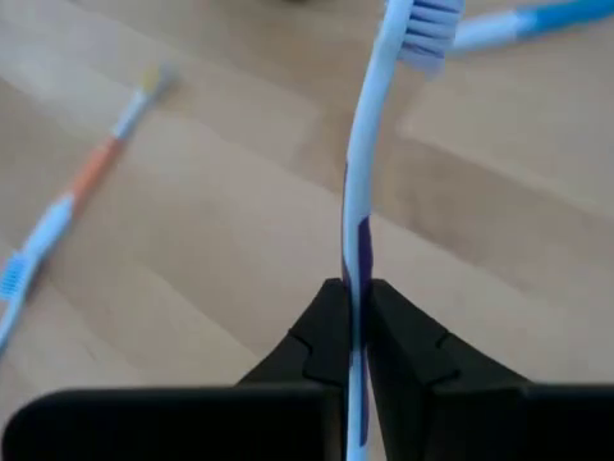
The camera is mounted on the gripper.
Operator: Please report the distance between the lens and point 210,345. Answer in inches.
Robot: Somewhere near 8.5 inches.
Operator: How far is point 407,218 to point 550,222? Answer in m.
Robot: roughly 0.064 metres
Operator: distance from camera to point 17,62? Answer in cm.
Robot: 38.4 centimetres from the camera.
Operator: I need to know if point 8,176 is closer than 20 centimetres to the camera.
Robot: No
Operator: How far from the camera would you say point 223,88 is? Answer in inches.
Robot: It's 11.1 inches away.
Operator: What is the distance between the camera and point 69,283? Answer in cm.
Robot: About 26.5 centimetres.
